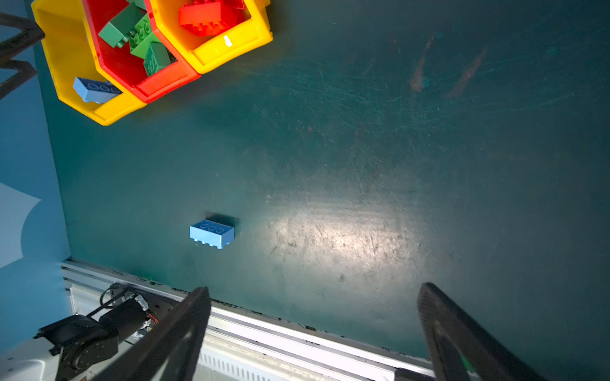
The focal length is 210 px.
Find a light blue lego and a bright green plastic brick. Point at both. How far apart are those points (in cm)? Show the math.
Light blue lego: pixel (217, 234), depth ≈ 32.7 cm
Bright green plastic brick: pixel (143, 36), depth ≈ 29.8 cm
Gap in the image plane ≈ 28.1 cm
Depth gap = 32.7 − 29.8 = 2.9 cm
Total distance = √(gap in the image plane² + depth gap²) = √(28.1² + 2.9²) = 28.2 cm
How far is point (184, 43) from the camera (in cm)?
26.9
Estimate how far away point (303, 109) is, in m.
0.286
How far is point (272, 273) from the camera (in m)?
0.341
